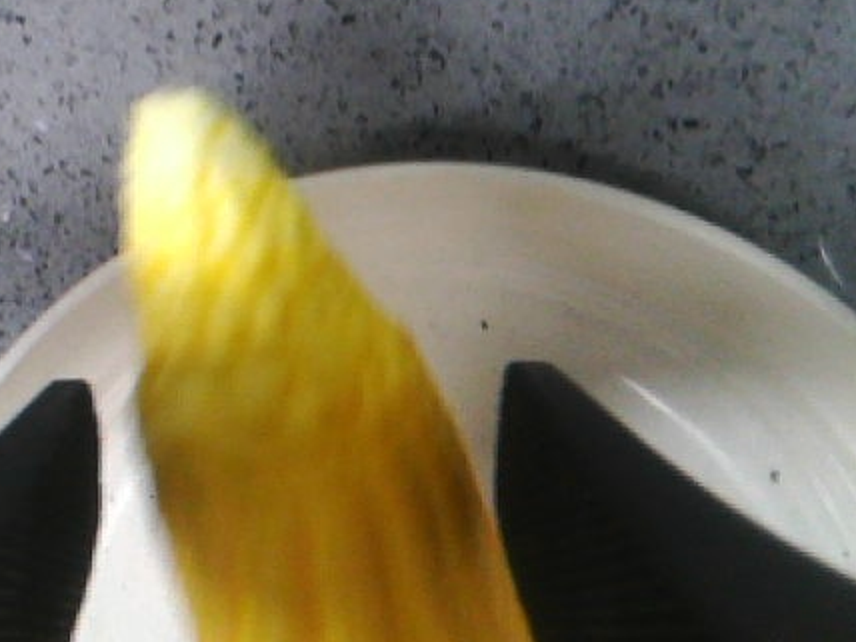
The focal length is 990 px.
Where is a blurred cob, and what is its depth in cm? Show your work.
Position in the image: (303, 451)
Opposite edges: (151, 472), (431, 375)
Size in pixels = √((431 − 151)² + (472 − 375)²) = 296 px
Actual size ≈ 3.4 cm
Distance from the camera = focal length × actual size / size in pixels = 990 × 3.4 / 296 = 11.4 cm
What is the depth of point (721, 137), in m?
0.179
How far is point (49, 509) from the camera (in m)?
0.097
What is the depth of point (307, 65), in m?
0.187
